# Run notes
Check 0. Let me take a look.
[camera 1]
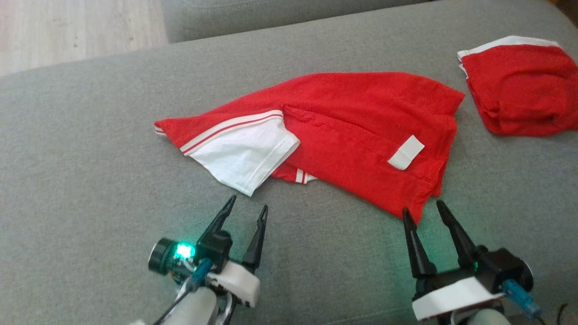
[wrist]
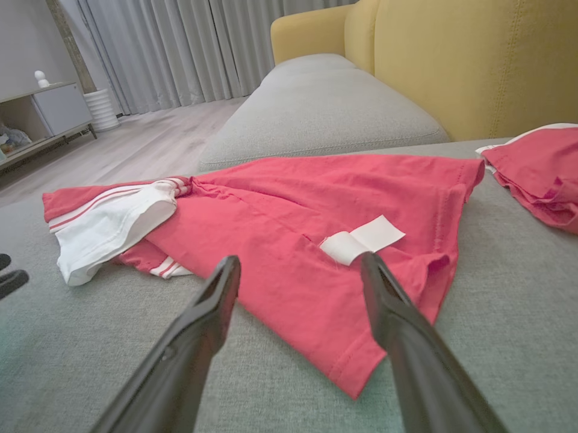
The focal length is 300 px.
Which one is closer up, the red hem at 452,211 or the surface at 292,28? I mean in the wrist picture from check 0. The red hem at 452,211 is in front.
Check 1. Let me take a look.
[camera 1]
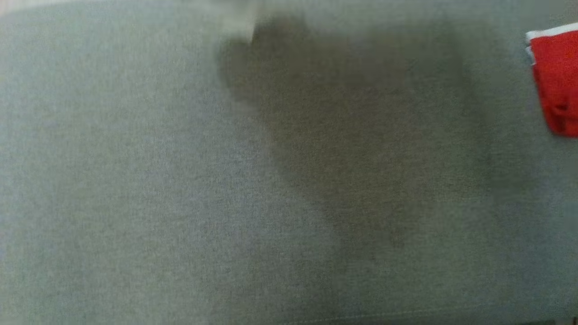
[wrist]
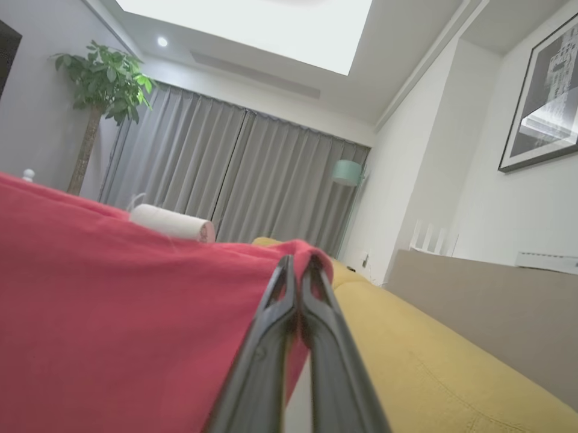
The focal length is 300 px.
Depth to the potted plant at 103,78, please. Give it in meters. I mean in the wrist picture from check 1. It's about 2.77 meters away.
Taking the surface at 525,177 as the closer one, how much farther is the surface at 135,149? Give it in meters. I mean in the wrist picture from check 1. By about 2.51 meters.
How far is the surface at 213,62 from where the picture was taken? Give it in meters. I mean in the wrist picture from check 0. I'd say 3.45 meters.
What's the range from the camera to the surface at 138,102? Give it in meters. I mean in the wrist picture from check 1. Around 3.10 meters.
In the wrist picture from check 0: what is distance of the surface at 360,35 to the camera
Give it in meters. 1.66 meters or so.
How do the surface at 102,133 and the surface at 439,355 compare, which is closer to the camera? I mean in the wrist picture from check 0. Pretty sure it's the surface at 439,355.
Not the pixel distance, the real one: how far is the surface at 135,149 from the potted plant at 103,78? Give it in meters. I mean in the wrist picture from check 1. Estimated: 1.02 meters.
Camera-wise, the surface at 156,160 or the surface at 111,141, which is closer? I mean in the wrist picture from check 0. The surface at 156,160, I think.
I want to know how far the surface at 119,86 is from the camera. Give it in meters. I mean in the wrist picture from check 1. I'd say 2.86 meters.
